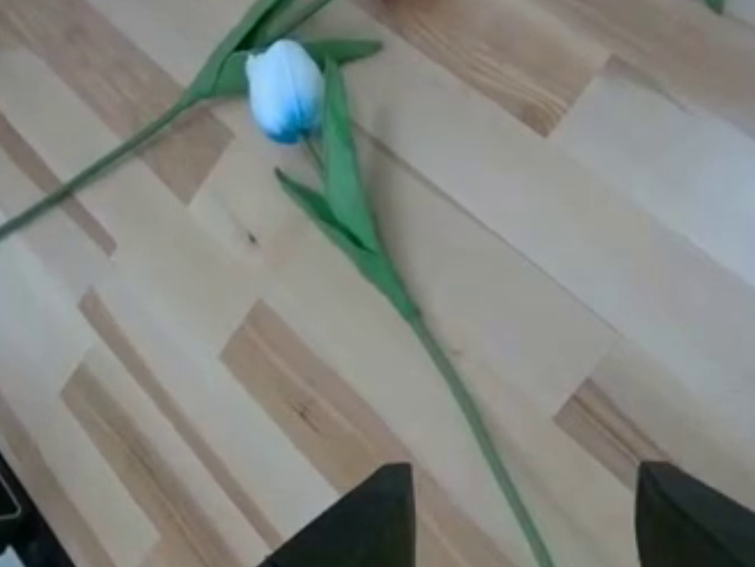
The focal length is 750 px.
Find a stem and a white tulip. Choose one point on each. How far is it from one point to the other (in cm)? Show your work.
Stem: pixel (414, 320), depth ~ 32.8 cm
White tulip: pixel (288, 81), depth ~ 33.9 cm
Offset across the image ~ 12.4 cm
Depth offset = 33.9 - 32.8 = 1.1 cm
Total distance = sqrt(offset across the image**2 + depth offset**2) = sqrt(12.4**2 + 1.1**2) = 12.4 cm
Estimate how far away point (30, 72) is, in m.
0.463
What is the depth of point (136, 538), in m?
0.383
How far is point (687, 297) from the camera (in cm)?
28.3
